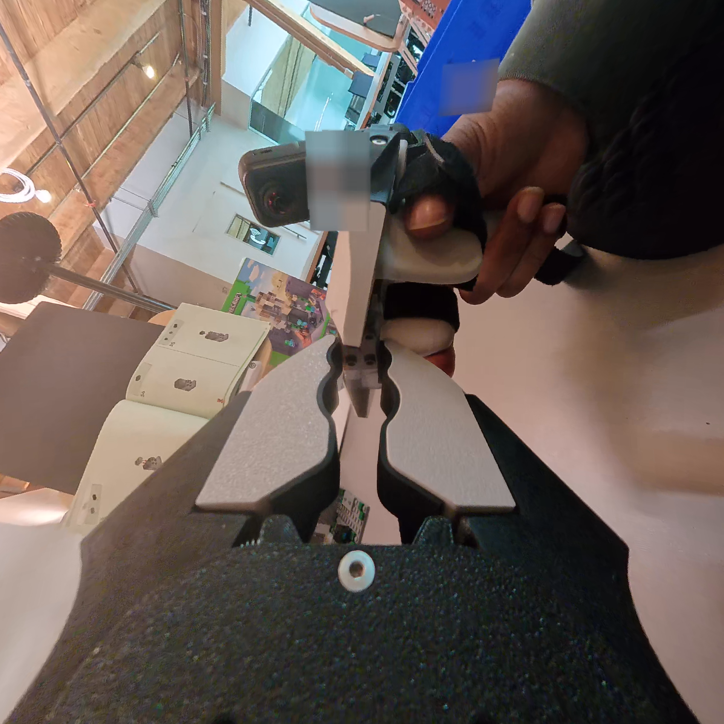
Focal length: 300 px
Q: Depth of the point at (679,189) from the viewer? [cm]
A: 14.7
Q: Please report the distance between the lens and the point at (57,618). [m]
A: 3.196
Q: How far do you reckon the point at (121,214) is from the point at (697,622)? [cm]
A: 572.7
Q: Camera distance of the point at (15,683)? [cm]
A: 298.1
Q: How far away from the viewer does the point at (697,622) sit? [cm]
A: 11.0
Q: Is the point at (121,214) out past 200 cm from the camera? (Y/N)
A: Y
